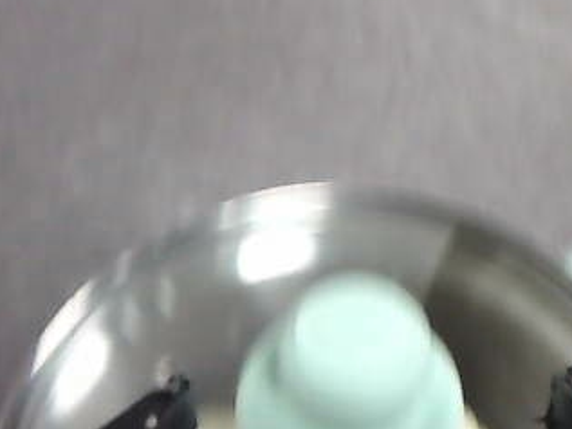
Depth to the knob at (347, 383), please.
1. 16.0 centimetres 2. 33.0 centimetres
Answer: 1
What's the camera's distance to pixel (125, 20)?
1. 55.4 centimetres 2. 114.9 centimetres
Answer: 1
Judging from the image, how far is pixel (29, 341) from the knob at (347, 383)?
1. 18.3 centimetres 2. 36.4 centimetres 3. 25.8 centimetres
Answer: 3
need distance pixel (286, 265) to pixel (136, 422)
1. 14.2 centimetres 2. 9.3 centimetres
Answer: 1
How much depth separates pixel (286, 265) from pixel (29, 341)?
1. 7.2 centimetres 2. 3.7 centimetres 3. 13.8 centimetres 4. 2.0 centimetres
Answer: 3
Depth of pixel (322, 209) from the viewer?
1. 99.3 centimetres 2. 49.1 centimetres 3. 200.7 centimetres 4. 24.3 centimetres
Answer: 4
